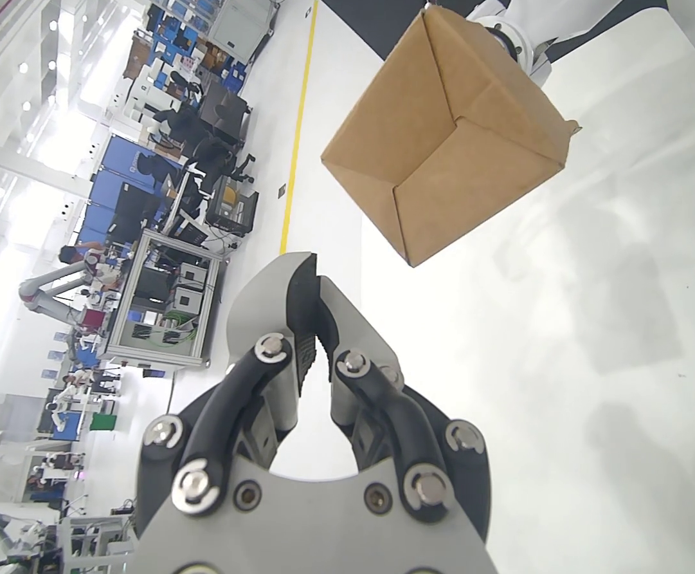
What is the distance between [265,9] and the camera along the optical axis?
469.1cm

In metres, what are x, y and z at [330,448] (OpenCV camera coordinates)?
(-0.086, 0.814, 1.546)

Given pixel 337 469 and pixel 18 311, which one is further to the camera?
pixel 18 311

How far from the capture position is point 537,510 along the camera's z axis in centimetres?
38.7

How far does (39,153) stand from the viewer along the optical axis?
5.468 m

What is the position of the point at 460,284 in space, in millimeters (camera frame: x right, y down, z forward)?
(188, -5, 540)

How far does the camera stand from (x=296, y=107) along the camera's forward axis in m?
2.997

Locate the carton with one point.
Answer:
(449,137)

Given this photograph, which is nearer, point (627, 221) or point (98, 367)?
point (627, 221)

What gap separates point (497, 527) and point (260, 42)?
6.481 metres

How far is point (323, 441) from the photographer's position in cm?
158.9

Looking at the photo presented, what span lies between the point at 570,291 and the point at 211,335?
10.335ft

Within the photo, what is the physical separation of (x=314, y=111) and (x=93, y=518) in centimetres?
508.2

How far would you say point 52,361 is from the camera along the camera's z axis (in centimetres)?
582.4

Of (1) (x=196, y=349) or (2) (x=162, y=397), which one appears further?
(2) (x=162, y=397)

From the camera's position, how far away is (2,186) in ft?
17.046

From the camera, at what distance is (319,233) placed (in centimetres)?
208.5

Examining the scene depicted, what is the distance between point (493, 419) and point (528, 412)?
48 millimetres
